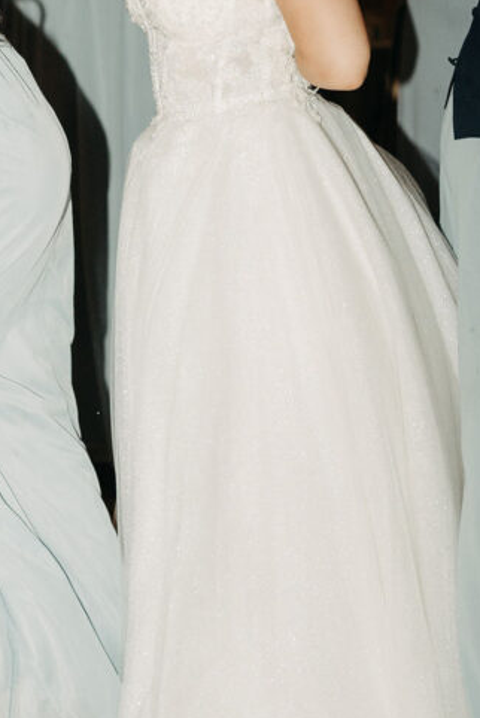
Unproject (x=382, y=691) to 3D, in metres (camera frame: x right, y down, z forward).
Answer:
(0.19, 0.45, 2.05)

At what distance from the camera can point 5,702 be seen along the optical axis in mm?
2220

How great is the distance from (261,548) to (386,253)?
1.46 ft

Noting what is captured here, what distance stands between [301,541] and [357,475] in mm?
115

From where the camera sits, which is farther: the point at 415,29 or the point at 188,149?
the point at 415,29

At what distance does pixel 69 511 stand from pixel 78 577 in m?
0.10

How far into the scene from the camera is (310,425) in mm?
2043

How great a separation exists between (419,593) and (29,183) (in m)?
0.82

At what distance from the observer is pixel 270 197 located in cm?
207

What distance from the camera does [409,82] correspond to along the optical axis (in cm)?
339

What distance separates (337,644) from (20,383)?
0.63 m

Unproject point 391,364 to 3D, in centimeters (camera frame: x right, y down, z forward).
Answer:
(21, 1, 209)

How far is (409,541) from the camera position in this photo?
2.06 meters

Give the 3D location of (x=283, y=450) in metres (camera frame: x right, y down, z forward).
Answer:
(0.06, 0.12, 2.05)

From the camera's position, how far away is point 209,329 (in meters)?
2.07

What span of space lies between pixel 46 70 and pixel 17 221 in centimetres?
123

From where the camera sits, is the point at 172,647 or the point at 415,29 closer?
the point at 172,647

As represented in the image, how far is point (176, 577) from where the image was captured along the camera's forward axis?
208cm

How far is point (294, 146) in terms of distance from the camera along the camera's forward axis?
6.89 feet

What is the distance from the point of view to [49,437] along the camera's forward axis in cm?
232
